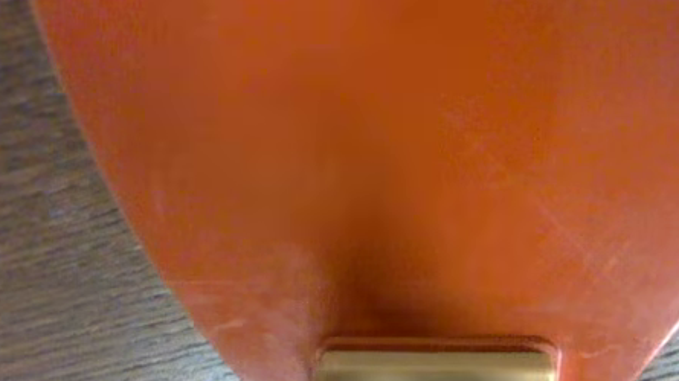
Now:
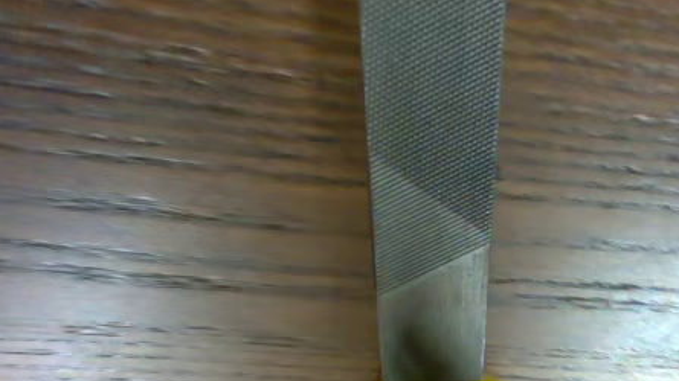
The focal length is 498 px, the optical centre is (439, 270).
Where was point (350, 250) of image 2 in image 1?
out of view
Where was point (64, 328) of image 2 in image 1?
out of view
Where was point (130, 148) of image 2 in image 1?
out of view
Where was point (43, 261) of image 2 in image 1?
out of view
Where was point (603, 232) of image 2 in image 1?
out of view
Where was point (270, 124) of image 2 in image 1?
out of view
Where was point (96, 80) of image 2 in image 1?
out of view
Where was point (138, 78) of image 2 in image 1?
out of view
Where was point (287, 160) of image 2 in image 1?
out of view
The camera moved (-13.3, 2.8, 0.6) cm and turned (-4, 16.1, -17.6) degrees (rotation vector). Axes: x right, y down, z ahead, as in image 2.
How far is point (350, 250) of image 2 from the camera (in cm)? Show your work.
Same point in image 1: out of view, so can't triangulate
Depth ≈ 7.7 cm
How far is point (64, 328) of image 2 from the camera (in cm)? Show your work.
Same point in image 1: out of view, so can't triangulate
Depth ≈ 7.9 cm
